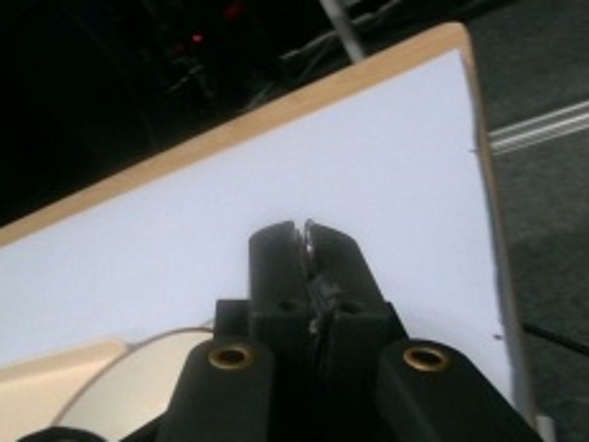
Tell me the distance between the camera and the point at (511, 26). approximately 169.4 cm
Say how far the point at (209, 24) is from the point at (544, 257). approximately 160.9 cm
The point at (544, 257) is how far from the camera? approximately 106.3 cm
what is distance of the point at (52, 54) to the camera approximately 147.7 cm
